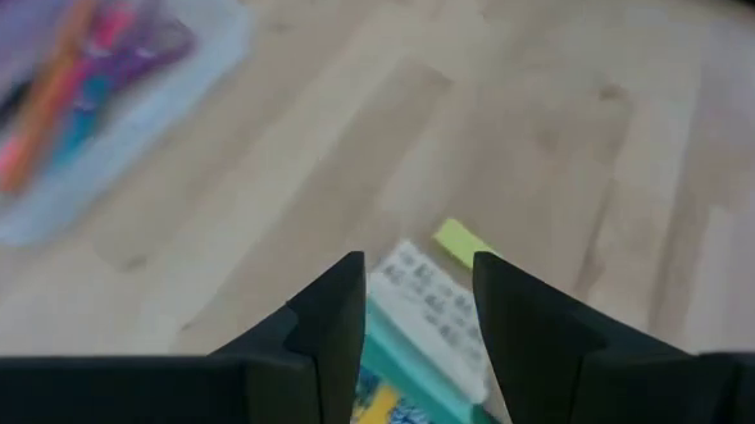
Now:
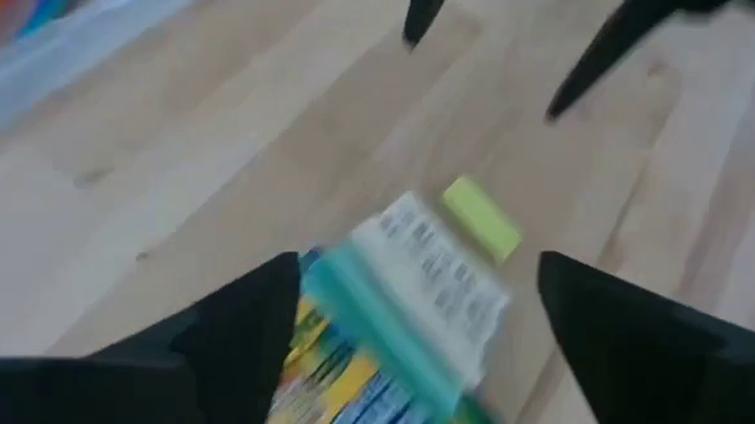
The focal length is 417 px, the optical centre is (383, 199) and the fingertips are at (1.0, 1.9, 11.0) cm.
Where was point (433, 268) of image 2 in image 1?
[437, 301]
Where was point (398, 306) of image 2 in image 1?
[409, 337]
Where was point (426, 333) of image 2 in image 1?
[436, 358]
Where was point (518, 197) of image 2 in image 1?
[501, 229]
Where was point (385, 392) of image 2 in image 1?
[411, 414]
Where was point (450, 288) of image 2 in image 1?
[452, 317]
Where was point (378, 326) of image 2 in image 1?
[394, 355]
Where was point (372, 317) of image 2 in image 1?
[389, 349]
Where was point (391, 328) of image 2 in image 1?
[407, 359]
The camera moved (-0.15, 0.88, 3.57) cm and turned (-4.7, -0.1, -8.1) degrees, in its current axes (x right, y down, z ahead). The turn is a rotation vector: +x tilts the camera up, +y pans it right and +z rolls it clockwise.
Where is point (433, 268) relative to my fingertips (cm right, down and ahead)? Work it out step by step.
In image 1: (437, 301)
Lens distortion: small
Without the rotation = (437, 301) rotated by (4.7, 0.1, 8.1) degrees = (425, 272)
Disparity in x = 425 - 433 = -8 px, too small to triangulate
Estimated depth ≈ 19.8 cm
Right of the camera = (x - centre x) × depth / focal length = (433 - 383) × 19.8 / 417 = 2.4 cm
Down from the camera = (y - centre y) × depth / focal length = (268 - 199) × 19.8 / 417 = 3.3 cm
Offset = (right, down, depth) - fingertips = (2.4, 3.3, 19.8) - (1.0, 1.9, 11.0) = (1.4, 1.4, 8.8) cm
Would the fingertips close on that exact spot? no
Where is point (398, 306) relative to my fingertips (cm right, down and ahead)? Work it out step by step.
In image 1: (409, 337)
Lens distortion: small
Without the rotation = (409, 337) rotated by (4.7, 0.1, 8.1) degrees = (392, 302)
Disparity in x = 392 - 398 = -6 px, too small to triangulate
Estimated depth ≈ 16.4 cm
Right of the camera = (x - centre x) × depth / focal length = (398 - 383) × 16.4 / 417 = 0.6 cm
Down from the camera = (y - centre y) × depth / focal length = (306 - 199) × 16.4 / 417 = 4.2 cm
Offset = (right, down, depth) - fingertips = (0.6, 4.2, 16.4) - (1.0, 1.9, 11.0) = (-0.4, 2.3, 5.4) cm
Would the fingertips close on that exact spot? no
